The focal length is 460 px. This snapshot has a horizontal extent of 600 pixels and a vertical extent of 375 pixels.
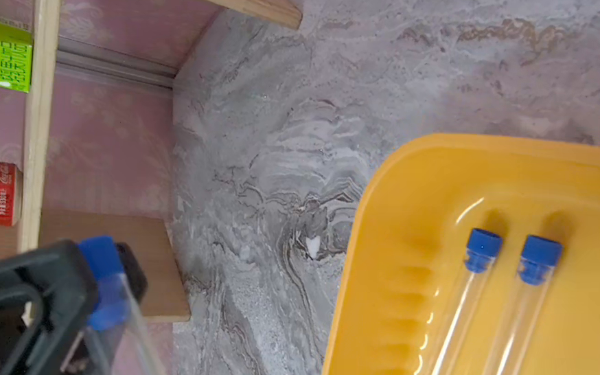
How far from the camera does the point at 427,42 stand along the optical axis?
12.59 inches

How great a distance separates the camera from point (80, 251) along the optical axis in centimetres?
10.9

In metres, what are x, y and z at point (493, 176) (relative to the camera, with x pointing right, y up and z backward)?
(0.096, 0.003, -0.241)

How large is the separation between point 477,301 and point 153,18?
60.7 cm

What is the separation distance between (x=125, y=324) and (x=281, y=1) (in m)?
0.394

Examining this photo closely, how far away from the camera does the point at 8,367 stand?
103mm

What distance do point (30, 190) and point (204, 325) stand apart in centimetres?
25.8

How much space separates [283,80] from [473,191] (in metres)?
0.260

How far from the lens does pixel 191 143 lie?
680 mm

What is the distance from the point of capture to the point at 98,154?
739mm

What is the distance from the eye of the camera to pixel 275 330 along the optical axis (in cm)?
43.3

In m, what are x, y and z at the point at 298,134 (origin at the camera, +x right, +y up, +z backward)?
(-0.003, 0.042, -0.436)

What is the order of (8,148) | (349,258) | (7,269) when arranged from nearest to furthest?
(7,269)
(349,258)
(8,148)

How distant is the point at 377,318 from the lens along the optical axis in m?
0.268

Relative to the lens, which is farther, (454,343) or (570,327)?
(454,343)

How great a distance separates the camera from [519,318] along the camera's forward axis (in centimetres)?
23.2

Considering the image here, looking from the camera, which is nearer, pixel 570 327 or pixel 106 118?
pixel 570 327
